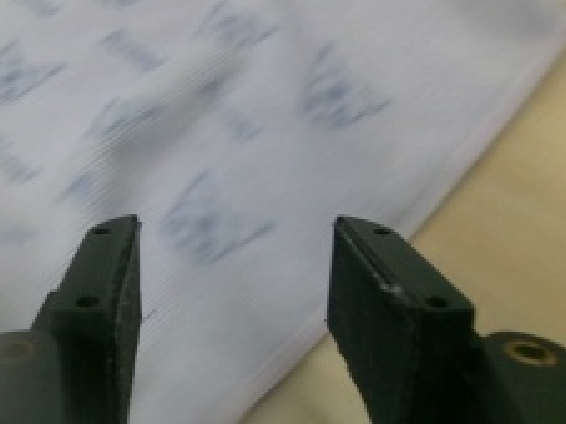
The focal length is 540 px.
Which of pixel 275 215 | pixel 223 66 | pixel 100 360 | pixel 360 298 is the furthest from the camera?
pixel 223 66

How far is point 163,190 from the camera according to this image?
16.5 cm

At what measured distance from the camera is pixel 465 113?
18.8 cm

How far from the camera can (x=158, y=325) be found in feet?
0.466

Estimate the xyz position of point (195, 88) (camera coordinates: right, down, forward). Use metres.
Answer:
(-0.031, -0.043, 0.187)

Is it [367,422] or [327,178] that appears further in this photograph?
[327,178]

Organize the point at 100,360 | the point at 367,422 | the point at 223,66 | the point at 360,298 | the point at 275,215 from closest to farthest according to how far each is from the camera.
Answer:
the point at 100,360 < the point at 360,298 < the point at 367,422 < the point at 275,215 < the point at 223,66

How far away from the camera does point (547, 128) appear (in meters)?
0.186

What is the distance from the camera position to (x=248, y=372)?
0.451ft

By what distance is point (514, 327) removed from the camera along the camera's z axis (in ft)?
0.492

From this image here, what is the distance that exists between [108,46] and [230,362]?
12.7cm

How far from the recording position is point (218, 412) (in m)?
0.132

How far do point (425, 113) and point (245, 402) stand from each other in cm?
11.0

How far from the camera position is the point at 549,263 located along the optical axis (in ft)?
0.528

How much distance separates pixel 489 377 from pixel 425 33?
16.4 centimetres

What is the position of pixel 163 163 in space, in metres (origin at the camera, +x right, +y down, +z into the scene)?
(-0.038, -0.016, 0.170)

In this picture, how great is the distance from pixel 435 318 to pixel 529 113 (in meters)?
0.137

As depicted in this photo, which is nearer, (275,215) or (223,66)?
(275,215)

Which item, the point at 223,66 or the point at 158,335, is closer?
the point at 158,335

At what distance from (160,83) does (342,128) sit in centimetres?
6.4

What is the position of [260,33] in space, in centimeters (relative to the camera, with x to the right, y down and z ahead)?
(-0.9, -6.5, 20.2)

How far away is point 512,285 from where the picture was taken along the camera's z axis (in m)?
0.156

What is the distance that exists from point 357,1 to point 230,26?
0.049 meters
